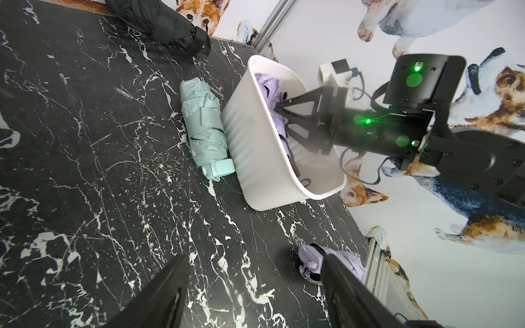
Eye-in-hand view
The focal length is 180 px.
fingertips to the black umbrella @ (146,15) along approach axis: 31.8 centimetres
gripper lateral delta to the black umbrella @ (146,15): left by 18.6 centimetres
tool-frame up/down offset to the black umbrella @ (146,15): up by 15.3 centimetres
